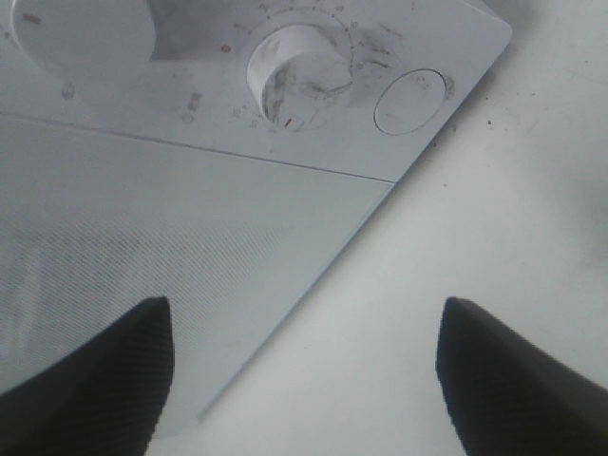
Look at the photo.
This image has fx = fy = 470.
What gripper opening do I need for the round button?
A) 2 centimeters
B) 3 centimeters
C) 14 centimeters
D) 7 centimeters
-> B)
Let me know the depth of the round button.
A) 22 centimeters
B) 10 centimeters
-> A)
